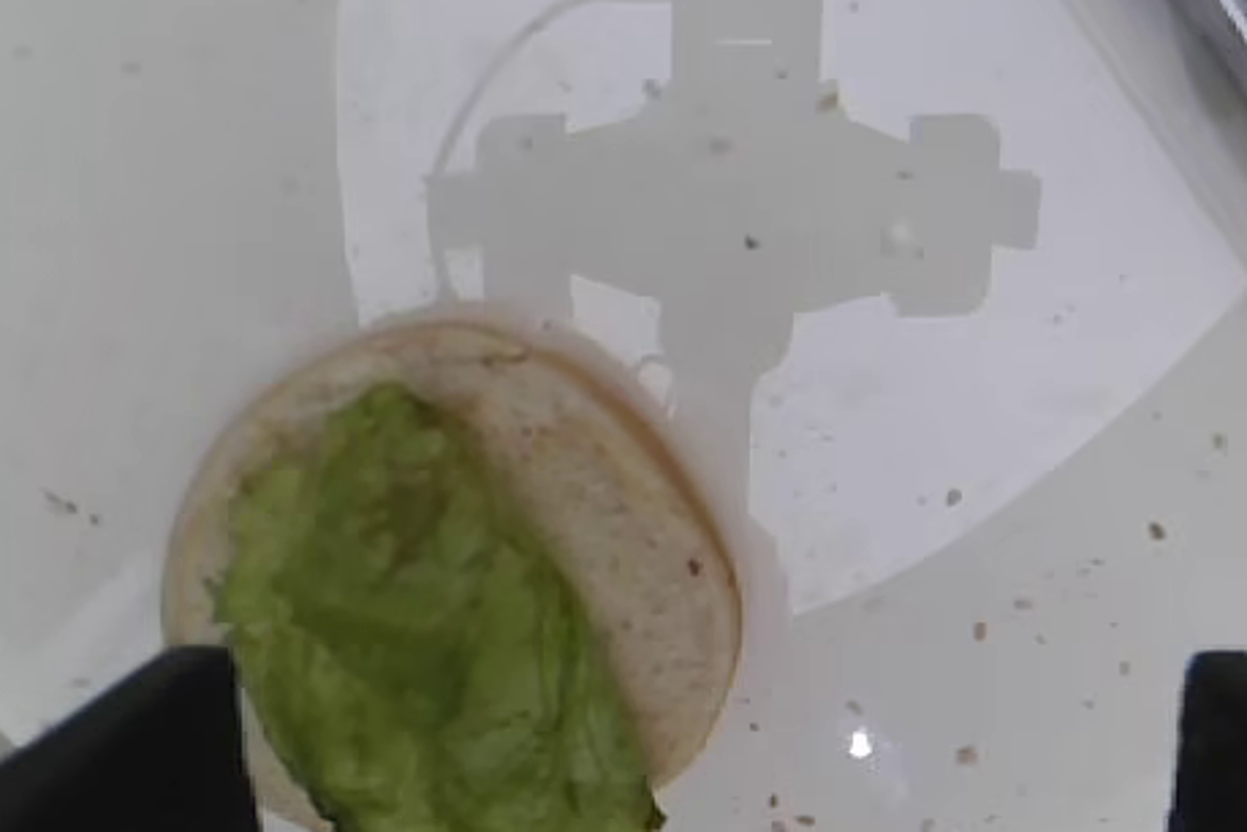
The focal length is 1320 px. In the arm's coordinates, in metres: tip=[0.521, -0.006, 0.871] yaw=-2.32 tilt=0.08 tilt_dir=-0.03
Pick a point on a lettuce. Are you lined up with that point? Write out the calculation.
Lettuce: pixel (425, 670)
Spot straight below the gripper: (740, 407)
Error right in the image ≈ -0.046 m
Error up in the image ≈ -0.033 m
Image right, in the arm's axes = (cos(yaw), sin(yaw)) = (cos(-2.32), sin(-2.32)) = (-0.681, -0.732)
Image up, in the arm's axes = (-sin(yaw), cos(yaw)) = (0.732, -0.681)
Move = error right × image right + error up × image up = -0.046 × (-0.681, -0.732) + (-0.033) × (0.732, -0.681) = (0.007, 0.056) m
New position = tip + move = (0.521, -0.006) + (0.007, 0.056) = (0.528, 0.050) m
Length of the move = √(0.007² + 0.056²) = 0.056 m
Lined up (within 0.02 m)? 0.056 ≥ 0.02, so no
